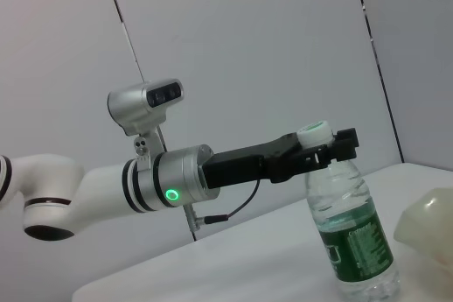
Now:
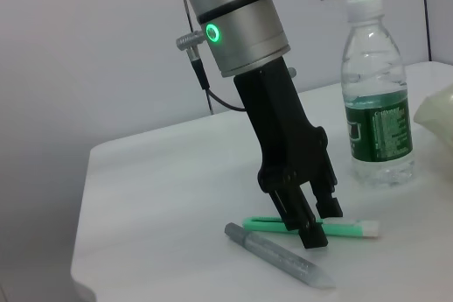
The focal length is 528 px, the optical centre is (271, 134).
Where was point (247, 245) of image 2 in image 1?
out of view
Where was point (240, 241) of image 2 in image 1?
out of view
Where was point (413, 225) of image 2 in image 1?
out of view
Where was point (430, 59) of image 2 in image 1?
[403, 161]
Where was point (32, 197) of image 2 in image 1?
out of view
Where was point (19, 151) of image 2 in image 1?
out of view
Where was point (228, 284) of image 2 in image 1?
out of view
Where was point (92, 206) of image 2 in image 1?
out of view
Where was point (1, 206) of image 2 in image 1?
out of view
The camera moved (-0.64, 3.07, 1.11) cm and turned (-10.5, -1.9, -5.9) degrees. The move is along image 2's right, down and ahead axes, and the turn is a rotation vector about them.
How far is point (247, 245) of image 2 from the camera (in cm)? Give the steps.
In image 1: out of view, so can't triangulate
Estimated depth ≈ 44.3 cm
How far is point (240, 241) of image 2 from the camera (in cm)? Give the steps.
In image 1: out of view, so can't triangulate
Estimated depth ≈ 45.0 cm
